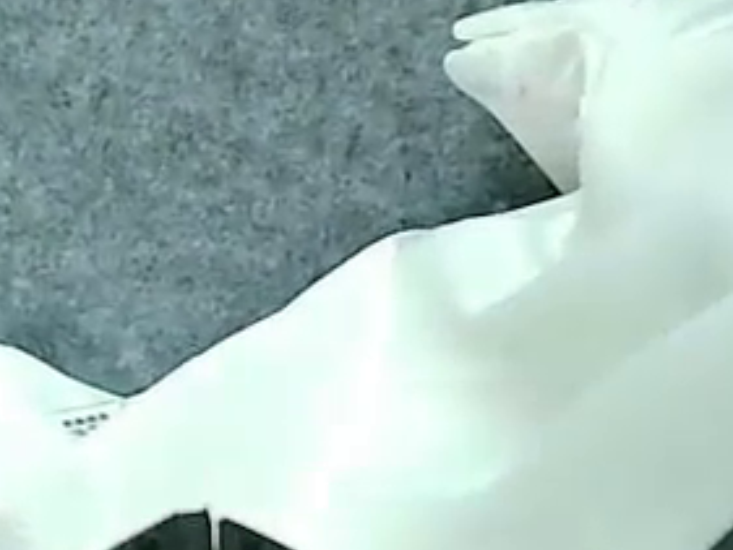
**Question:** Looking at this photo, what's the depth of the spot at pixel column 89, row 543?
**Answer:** 193 mm

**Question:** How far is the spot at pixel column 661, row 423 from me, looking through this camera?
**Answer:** 141 mm

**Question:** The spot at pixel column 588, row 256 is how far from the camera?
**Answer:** 157 mm

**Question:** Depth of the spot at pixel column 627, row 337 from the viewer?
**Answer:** 147 mm

